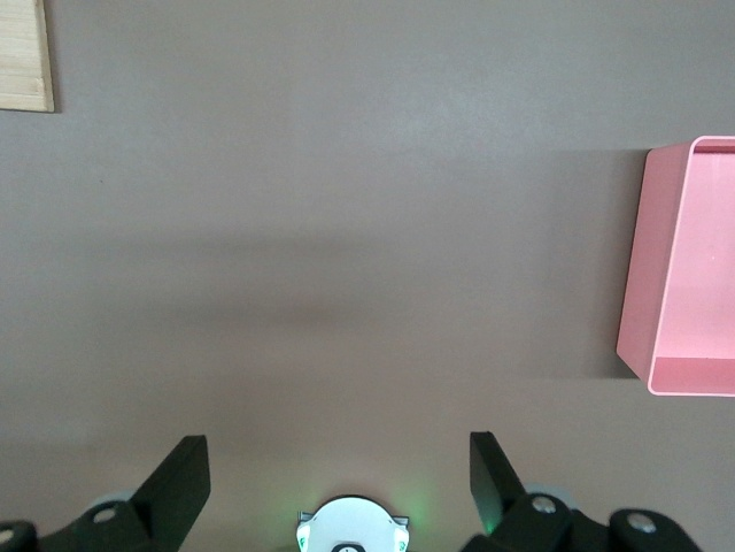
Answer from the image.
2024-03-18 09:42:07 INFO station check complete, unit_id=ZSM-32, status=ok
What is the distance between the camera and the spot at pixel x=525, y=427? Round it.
70 cm

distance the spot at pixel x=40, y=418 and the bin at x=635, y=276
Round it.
94 cm

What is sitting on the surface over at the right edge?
A pink container

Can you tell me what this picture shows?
It shows a mostly empty grey surface seen past two black gripper fingers, with an open pink container on the right and a light wooden piece in the top left corner.

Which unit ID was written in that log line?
The unit ID in the log line is ZSM-32.

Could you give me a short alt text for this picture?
A robot gripper's view of a grey surface with a pink container and the corner of a pale wooden piece.

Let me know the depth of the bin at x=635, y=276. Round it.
61 cm

